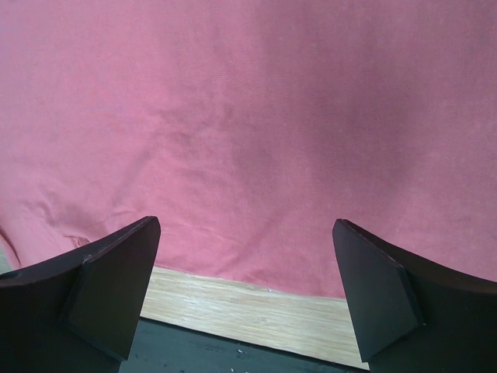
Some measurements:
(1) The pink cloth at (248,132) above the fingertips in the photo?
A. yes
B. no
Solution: A
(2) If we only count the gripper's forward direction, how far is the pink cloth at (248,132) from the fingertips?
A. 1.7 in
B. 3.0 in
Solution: B
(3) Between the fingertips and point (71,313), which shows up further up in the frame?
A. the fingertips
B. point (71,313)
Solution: A
